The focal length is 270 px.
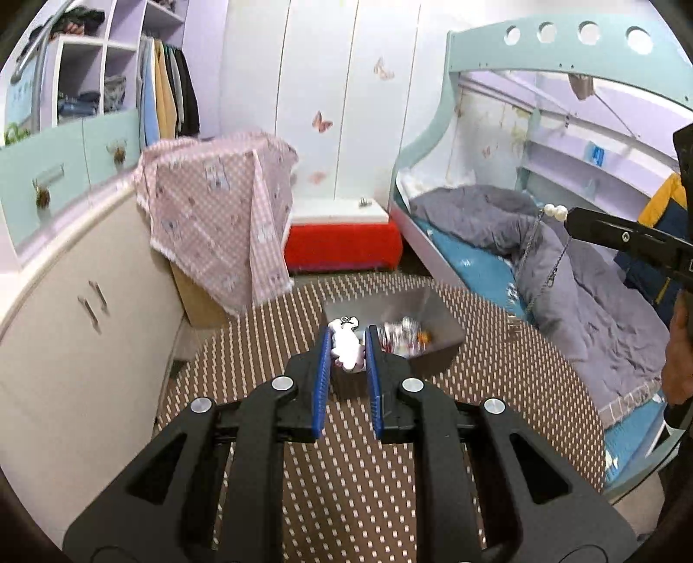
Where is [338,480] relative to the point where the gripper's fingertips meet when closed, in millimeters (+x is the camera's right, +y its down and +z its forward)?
(-8, 157, 56)

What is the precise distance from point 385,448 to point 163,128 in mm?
1262

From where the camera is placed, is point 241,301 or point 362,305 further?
point 241,301

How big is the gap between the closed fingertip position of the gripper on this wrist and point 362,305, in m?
0.178

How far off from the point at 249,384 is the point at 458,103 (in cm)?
190.7

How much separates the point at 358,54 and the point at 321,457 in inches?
68.22

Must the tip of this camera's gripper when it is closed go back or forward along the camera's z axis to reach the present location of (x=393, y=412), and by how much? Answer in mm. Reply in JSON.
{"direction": "back", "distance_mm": 65}

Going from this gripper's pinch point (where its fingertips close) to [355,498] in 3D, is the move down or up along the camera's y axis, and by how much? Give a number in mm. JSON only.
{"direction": "down", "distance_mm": 169}

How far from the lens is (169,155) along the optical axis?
764mm

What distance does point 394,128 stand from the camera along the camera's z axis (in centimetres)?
149.8

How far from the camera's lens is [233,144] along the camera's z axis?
89.9 centimetres

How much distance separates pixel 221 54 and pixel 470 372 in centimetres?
168.8

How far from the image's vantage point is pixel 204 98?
1.093 meters

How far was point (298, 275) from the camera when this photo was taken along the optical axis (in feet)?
5.205

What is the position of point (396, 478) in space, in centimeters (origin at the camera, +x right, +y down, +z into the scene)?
(4.5, 19.6, 18.9)

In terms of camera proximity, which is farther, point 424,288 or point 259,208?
point 259,208

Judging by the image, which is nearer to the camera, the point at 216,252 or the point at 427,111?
the point at 216,252

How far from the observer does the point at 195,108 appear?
1051 millimetres

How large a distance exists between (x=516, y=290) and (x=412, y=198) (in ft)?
2.638

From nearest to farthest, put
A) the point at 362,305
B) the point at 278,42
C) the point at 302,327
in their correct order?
the point at 362,305, the point at 302,327, the point at 278,42

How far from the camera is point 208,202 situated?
2.755ft

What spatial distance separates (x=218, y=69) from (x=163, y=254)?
1.035 meters

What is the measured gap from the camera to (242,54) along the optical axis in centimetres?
105.3

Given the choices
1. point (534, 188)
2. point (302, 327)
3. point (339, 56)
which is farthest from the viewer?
point (534, 188)

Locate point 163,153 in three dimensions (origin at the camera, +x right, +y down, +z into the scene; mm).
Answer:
(-701, -438, 775)

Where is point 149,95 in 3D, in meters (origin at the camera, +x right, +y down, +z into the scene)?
(-0.794, -0.689, 0.674)

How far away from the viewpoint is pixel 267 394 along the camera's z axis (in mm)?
67
